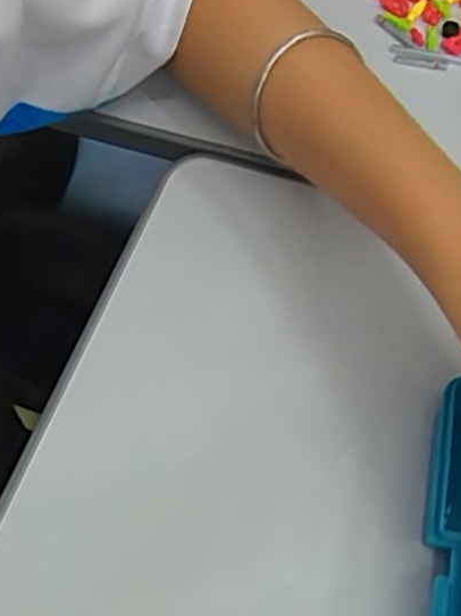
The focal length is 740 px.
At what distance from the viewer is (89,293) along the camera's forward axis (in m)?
0.681

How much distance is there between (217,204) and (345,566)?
0.597 ft

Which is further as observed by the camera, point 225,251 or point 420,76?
point 420,76

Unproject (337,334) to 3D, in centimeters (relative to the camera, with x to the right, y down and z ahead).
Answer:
(4.9, 1.2, 33.4)

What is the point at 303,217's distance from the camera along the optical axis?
1.181 feet

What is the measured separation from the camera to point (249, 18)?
335 millimetres

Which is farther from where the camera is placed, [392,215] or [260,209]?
[260,209]

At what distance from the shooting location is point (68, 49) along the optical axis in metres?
0.325

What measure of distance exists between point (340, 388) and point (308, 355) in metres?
0.021

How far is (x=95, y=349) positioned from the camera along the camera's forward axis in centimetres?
35.2

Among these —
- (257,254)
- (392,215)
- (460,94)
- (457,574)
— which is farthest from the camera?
(460,94)

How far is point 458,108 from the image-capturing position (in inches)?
15.49

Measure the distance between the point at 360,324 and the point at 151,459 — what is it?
110mm

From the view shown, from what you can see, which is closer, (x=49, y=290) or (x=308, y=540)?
(x=308, y=540)

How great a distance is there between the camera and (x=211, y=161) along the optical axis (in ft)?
1.264

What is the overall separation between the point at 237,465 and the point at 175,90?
207 millimetres

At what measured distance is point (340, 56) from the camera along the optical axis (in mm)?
326

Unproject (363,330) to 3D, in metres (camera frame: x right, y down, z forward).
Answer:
(0.060, 0.010, 0.330)

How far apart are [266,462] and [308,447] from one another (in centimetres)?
1.9

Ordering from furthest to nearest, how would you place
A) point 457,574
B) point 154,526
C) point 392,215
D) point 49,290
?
point 49,290 > point 154,526 > point 392,215 > point 457,574

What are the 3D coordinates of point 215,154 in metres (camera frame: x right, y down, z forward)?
(-0.008, -0.082, 0.389)

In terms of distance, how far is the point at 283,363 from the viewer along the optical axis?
13.20 inches

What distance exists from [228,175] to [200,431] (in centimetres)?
13.3
